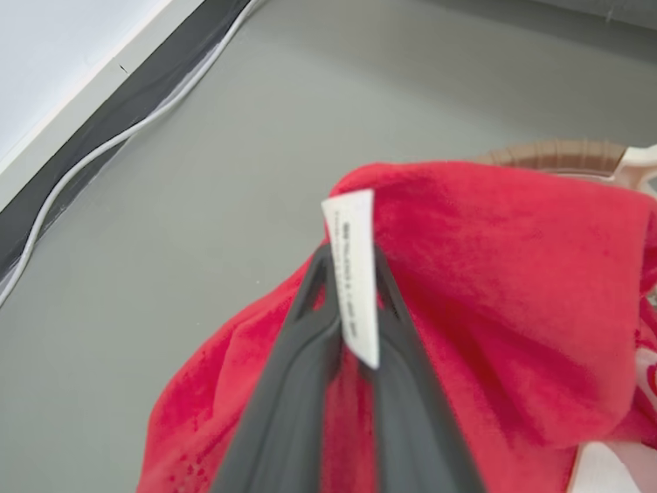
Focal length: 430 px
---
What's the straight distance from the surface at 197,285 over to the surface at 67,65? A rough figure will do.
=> Approx. 9 inches.
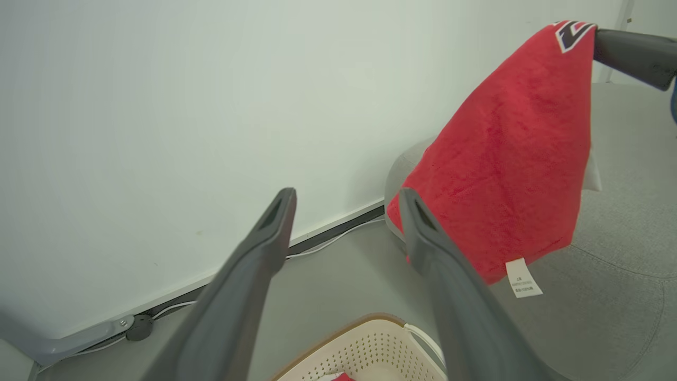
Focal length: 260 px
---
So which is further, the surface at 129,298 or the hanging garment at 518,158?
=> The surface at 129,298.
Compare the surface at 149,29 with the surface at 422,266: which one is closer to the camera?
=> The surface at 422,266.
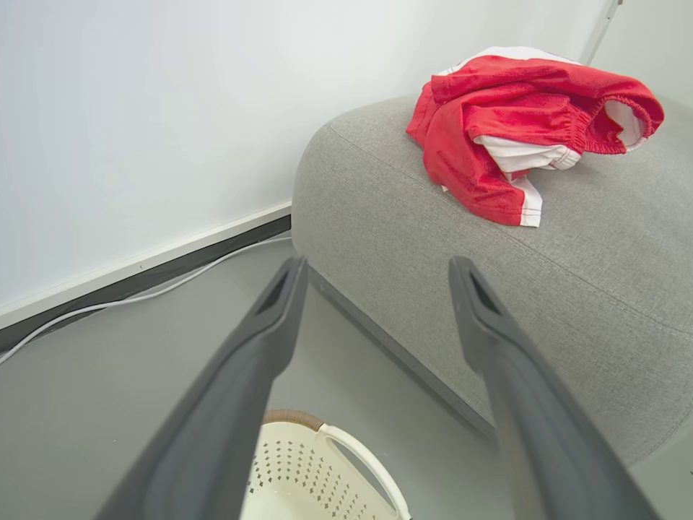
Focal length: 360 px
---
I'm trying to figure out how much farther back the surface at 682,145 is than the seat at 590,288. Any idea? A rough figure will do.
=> Approx. 8 inches.
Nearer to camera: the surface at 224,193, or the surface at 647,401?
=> The surface at 647,401.
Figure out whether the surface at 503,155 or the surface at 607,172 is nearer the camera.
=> The surface at 503,155.
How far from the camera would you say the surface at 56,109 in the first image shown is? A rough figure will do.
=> Approx. 14 inches.
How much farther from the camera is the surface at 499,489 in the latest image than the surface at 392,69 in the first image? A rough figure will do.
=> 2 inches.
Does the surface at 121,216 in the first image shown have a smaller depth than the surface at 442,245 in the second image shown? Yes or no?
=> No.
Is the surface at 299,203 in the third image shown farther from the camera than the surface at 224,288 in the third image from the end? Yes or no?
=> Yes.
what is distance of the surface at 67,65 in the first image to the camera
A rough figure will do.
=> Approx. 14 inches.
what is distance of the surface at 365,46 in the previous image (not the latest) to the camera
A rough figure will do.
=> Approx. 24 inches.
